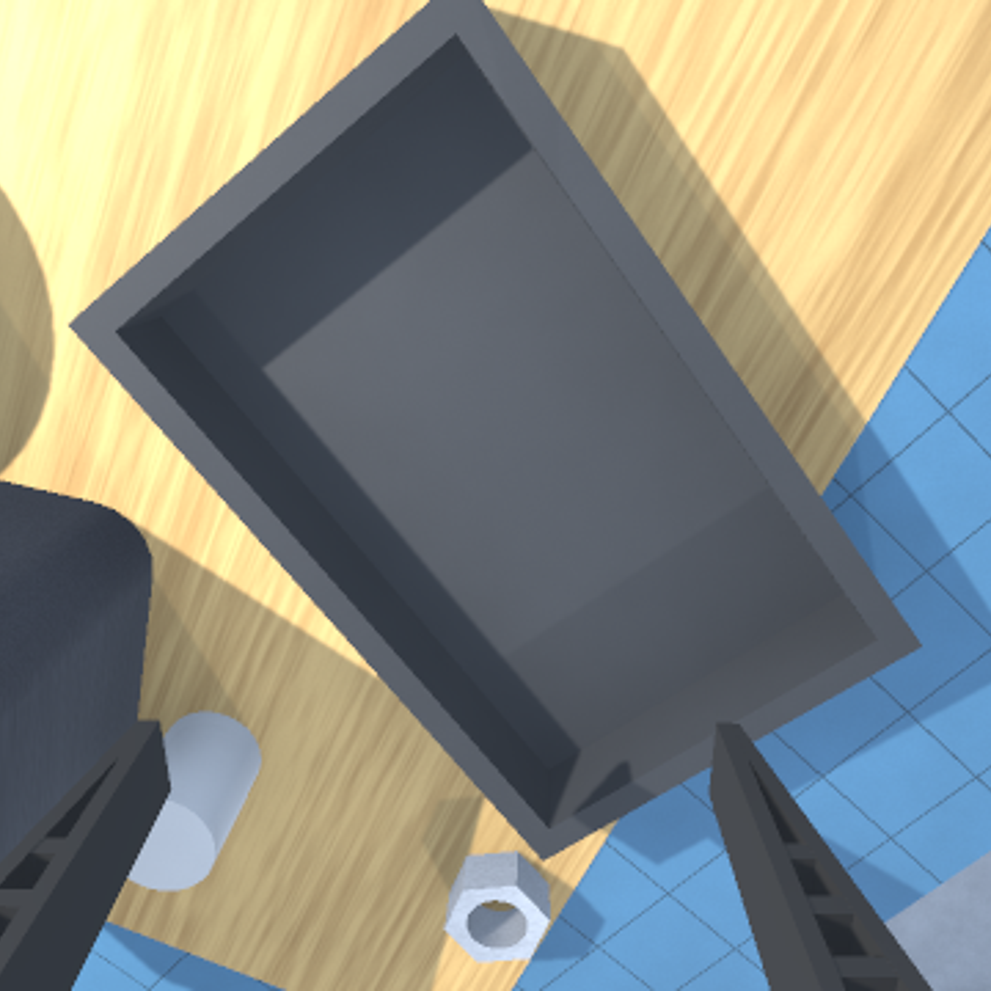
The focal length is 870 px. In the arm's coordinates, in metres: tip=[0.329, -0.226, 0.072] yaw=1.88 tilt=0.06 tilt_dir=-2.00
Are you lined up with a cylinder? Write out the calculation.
Cylinder: at (199, 799)
Going straight down, the gripper lands at: (474, 561)
Error right in the picture: about -0.065 m
Error up in the picture: about -0.052 m
Picture right, in the arm's axes = (cos(yaw), sin(yaw)) = (cos(1.88), sin(1.88)) = (-0.304, 0.953)
Picture up, in the arm's axes = (-sin(yaw), cos(yaw)) = (-0.953, -0.304)
Move = error right * picture right + error up * picture up = -0.065 * (-0.304, 0.953) + (-0.052) * (-0.953, -0.304) = (0.069, -0.046) m
Target = tip + move = (0.329, -0.226) + (0.069, -0.046) = (0.398, -0.272) m
Distance to move = sqrt(0.069^2 + (-0.046)^2) = 0.083 m
Lined up (within 0.02 m)? 0.083 >= 0.02, so no
